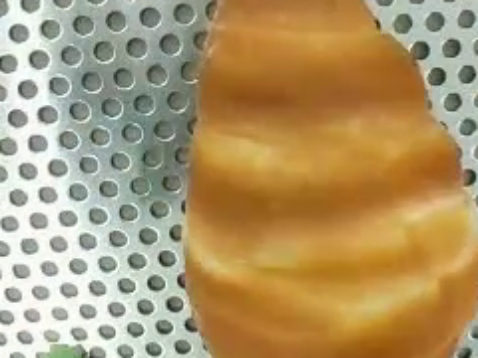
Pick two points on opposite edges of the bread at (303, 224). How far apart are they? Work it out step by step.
Actual size ≈ 6.3 cm
Edge pixels: (188, 224), (477, 224)
Size in pixels = 477 − 188 = 289 px
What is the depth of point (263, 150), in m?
0.143
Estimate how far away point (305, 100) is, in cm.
14.2
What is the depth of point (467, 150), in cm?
18.5
